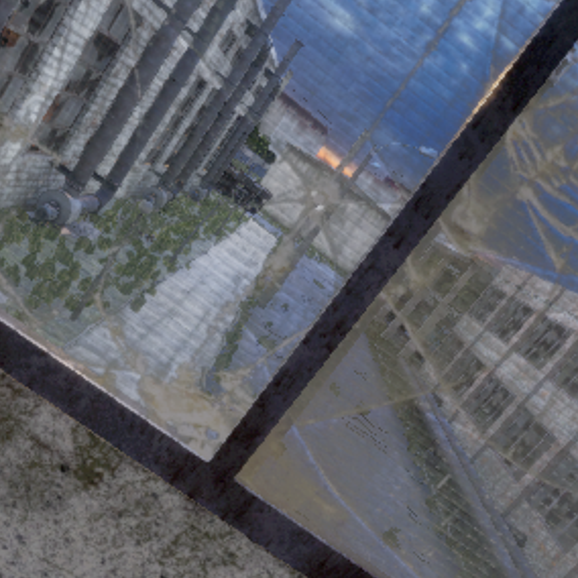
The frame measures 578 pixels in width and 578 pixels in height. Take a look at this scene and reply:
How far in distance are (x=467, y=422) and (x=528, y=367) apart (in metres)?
3.76

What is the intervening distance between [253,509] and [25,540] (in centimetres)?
41

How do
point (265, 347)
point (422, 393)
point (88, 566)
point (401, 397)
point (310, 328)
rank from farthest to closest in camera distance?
point (401, 397) > point (422, 393) > point (265, 347) > point (88, 566) > point (310, 328)

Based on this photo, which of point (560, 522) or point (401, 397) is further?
point (401, 397)

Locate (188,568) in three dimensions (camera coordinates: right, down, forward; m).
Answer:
(-0.18, 0.49, 1.09)

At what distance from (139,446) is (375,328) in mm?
49680

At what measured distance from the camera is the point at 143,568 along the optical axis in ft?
3.59

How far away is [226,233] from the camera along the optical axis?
147 feet

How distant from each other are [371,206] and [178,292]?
53.8m

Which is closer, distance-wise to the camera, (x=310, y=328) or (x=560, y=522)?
(x=310, y=328)

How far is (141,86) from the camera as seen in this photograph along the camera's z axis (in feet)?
67.4

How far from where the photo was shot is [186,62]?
24172 mm

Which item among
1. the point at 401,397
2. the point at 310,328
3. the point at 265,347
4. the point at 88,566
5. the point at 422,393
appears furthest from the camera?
the point at 401,397

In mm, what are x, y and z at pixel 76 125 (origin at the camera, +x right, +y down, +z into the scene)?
(-6875, -5163, 21341)

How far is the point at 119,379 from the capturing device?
569 inches

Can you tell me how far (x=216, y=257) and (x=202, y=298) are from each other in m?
9.43

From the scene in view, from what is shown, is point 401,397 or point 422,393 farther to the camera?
point 401,397

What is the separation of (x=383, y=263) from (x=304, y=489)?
15.7 m

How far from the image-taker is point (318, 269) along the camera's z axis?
62305mm

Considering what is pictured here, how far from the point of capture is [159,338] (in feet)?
60.8

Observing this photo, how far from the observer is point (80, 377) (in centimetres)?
105

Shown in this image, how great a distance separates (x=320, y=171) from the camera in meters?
75.0

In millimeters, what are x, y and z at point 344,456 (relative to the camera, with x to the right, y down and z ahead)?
(1734, 5314, 19958)
